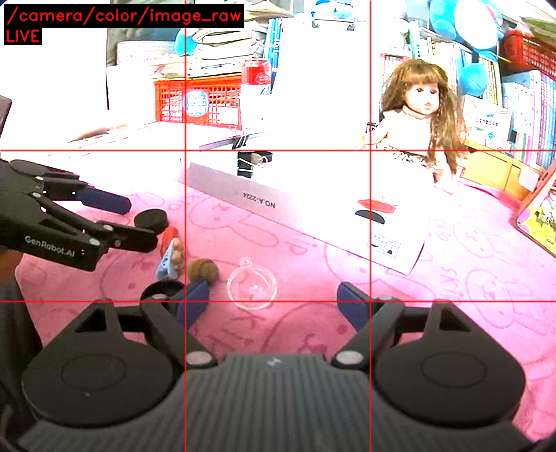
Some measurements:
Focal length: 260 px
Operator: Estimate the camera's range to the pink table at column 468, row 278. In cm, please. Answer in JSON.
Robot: {"value_cm": 18.8}
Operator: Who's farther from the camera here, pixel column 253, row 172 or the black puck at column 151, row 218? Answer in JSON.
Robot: {"value": "pixel column 253, row 172"}
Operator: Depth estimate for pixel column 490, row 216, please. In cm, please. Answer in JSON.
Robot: {"value_cm": 31.1}
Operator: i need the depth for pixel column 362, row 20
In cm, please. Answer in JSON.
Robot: {"value_cm": 49.3}
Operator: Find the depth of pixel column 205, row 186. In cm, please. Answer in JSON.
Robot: {"value_cm": 28.6}
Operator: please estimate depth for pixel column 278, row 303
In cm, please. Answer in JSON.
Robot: {"value_cm": 16.4}
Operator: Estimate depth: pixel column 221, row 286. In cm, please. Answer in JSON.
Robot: {"value_cm": 17.2}
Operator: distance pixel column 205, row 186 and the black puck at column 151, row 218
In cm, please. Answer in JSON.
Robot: {"value_cm": 8.3}
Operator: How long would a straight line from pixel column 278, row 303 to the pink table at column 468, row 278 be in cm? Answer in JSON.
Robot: {"value_cm": 18.1}
